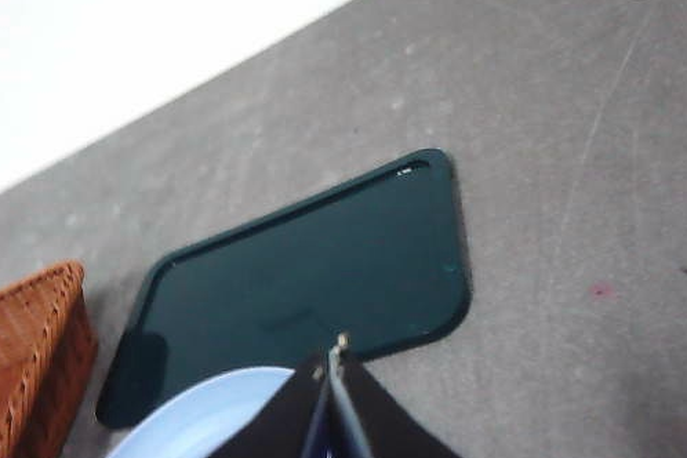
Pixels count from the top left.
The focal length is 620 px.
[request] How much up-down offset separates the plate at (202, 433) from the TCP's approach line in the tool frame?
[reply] down 15.6 cm
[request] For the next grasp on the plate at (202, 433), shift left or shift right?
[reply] left
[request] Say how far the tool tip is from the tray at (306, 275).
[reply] about 28.7 cm
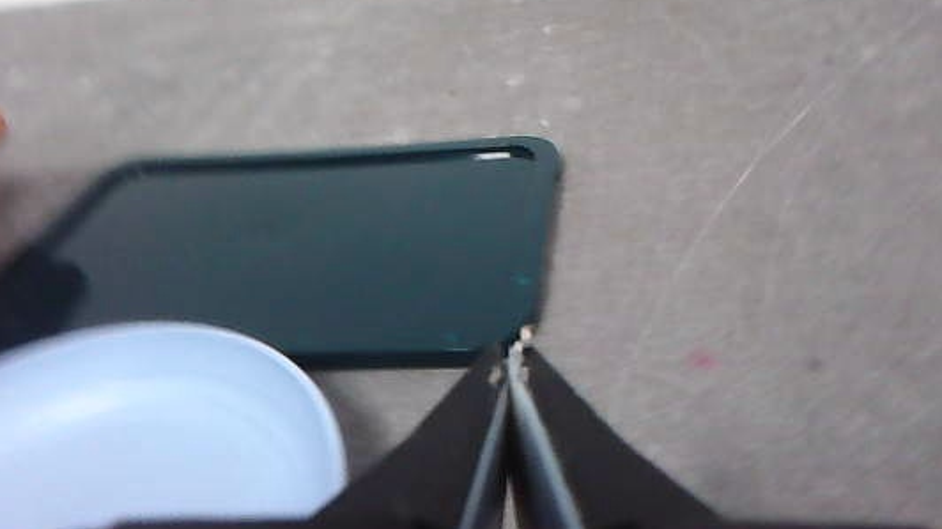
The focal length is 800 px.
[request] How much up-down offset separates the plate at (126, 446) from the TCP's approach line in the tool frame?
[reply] down 11.5 cm
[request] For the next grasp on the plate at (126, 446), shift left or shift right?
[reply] left
